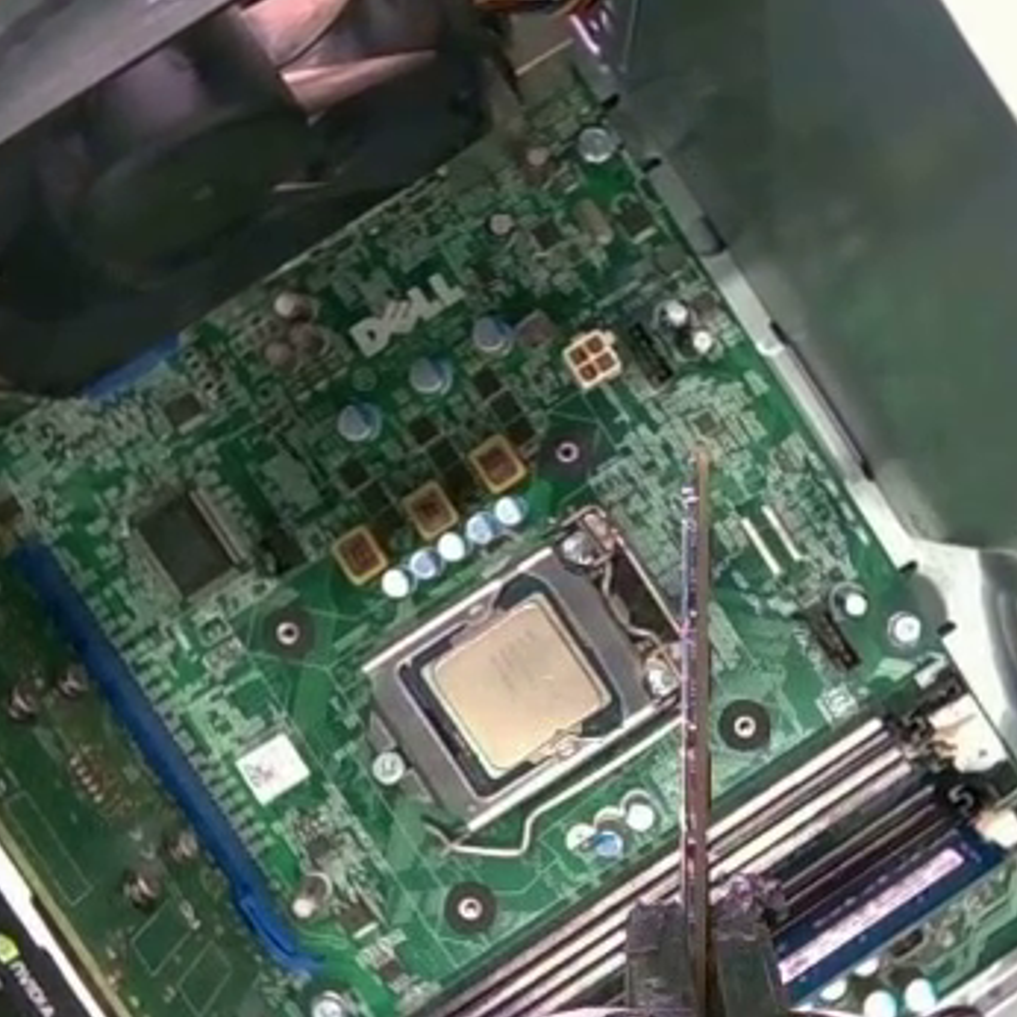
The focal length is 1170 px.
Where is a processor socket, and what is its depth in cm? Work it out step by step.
Pixel: (521, 686)
Edge pixels: (408, 763), (657, 591)
Size in pixels = √((657 - 408)² + (763 - 591)²) = 303 px
True size ≈ 6.8 cm
Depth = focal length × true size / size in pixels = 1170 × 6.8 / 303 = 26.3 cm
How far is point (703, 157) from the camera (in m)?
0.25
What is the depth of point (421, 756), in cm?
26.0
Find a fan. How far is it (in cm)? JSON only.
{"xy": [195, 92], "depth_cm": 14.9}
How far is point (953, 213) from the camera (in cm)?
15.7
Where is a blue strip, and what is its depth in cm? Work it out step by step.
Pixel: (36, 562)
Edge pixels: (23, 544), (305, 975)
Size in pixels = √((305 - 23)² + (975 - 544)²) = 515 px
True size ≈ 11.5 cm
Depth = focal length × true size / size in pixels = 1170 × 11.5 / 515 = 26.1 cm
